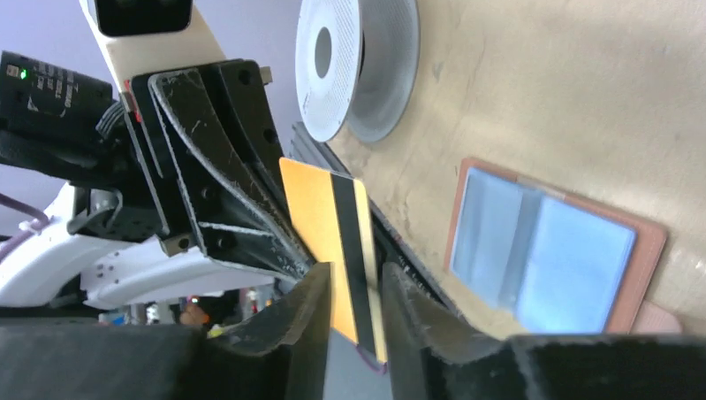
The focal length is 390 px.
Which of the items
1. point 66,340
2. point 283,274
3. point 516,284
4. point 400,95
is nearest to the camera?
point 66,340

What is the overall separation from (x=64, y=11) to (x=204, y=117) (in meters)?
0.51

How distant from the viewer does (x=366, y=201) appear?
0.13m

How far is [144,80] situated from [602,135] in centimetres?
24.5

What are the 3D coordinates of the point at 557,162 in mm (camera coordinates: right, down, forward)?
(133, -24, 246)

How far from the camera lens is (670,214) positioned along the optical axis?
0.19 metres

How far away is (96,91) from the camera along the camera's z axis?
23.5 cm

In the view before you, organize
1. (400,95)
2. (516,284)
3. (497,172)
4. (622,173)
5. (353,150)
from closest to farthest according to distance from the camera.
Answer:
(622,173)
(516,284)
(497,172)
(400,95)
(353,150)

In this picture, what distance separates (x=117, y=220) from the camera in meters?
0.29

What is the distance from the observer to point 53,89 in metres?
0.22

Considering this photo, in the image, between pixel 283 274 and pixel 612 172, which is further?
pixel 612 172

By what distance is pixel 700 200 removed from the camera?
17.7cm

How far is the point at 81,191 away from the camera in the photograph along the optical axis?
12.12 inches

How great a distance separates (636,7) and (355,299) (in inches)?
8.25

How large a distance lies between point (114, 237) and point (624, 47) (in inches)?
14.77

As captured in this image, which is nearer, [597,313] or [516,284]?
[597,313]

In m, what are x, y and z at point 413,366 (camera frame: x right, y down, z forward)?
(0.011, 0.030, 0.069)

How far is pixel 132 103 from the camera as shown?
0.18 meters

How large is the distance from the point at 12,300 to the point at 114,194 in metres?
0.22

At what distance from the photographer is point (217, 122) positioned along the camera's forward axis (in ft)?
0.62

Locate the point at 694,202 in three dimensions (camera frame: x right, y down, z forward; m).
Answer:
(0.165, 0.001, 0.179)

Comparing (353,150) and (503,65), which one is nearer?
(503,65)

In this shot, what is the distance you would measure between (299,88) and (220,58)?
1.032 ft
